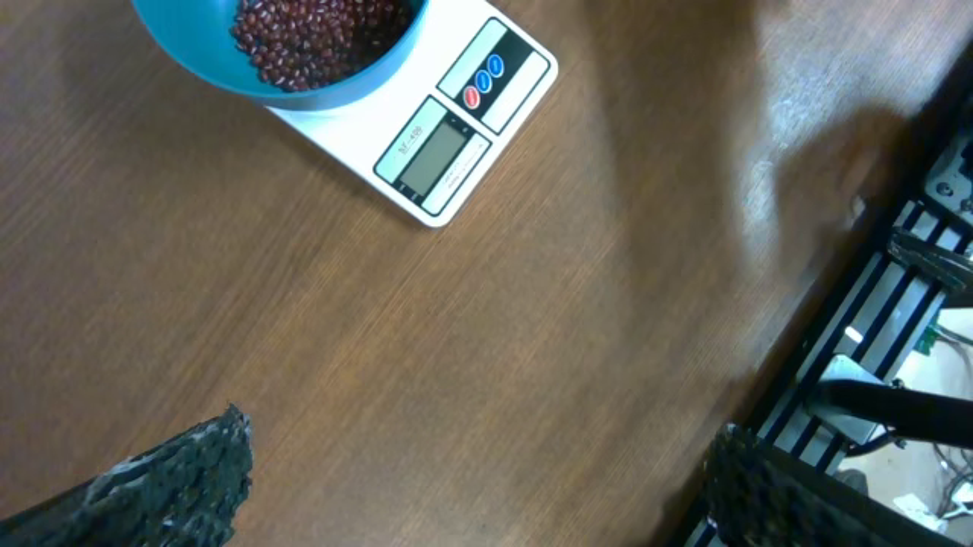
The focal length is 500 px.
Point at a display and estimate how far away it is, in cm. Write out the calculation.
Position in the image: (447, 139)
Opposite edges: (411, 189), (455, 129)
Apparent span = √((455 − 411)² + (189 − 129)²) = 74 px
Real span ≈ 5.2 cm
Distance from the camera = focal length × real span ÷ apparent span = 500 × 5.2 ÷ 74 = 35.1 cm
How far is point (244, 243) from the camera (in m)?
0.351
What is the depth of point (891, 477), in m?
0.350
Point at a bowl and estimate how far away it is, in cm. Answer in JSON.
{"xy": [187, 23], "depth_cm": 28.5}
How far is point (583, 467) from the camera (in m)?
0.349
